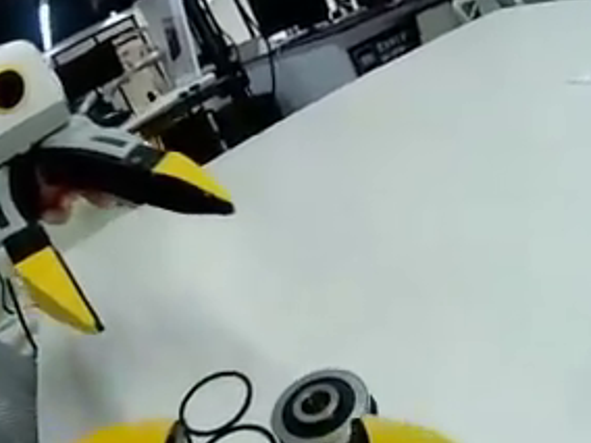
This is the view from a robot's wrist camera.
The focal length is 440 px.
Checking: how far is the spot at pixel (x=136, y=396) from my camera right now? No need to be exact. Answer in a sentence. The spot at pixel (x=136, y=396) appears at a camera distance of 24 centimetres.
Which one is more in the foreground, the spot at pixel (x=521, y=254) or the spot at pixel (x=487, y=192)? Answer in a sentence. Of the spot at pixel (x=521, y=254) and the spot at pixel (x=487, y=192), the camera is closer to the spot at pixel (x=521, y=254).
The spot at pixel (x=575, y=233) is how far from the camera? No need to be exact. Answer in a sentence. The distance between the lens and the spot at pixel (x=575, y=233) is 21 centimetres.
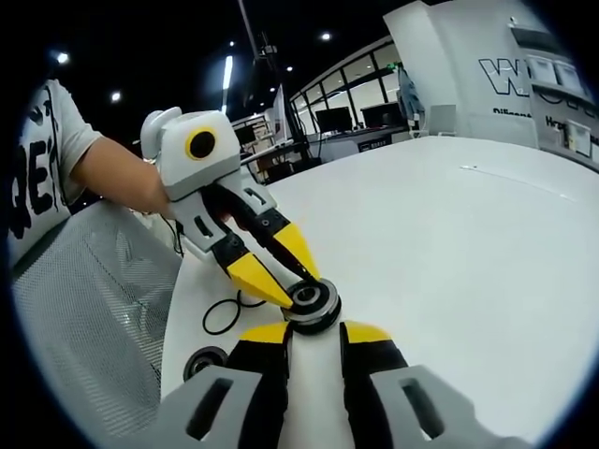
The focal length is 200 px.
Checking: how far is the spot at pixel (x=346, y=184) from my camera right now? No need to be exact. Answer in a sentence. The spot at pixel (x=346, y=184) appears at a camera distance of 40 centimetres.
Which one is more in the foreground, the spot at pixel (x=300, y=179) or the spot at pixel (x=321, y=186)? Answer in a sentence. Of the spot at pixel (x=300, y=179) and the spot at pixel (x=321, y=186), the camera is closer to the spot at pixel (x=321, y=186).
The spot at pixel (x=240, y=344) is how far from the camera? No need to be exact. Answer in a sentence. The distance between the lens and the spot at pixel (x=240, y=344) is 8 centimetres.
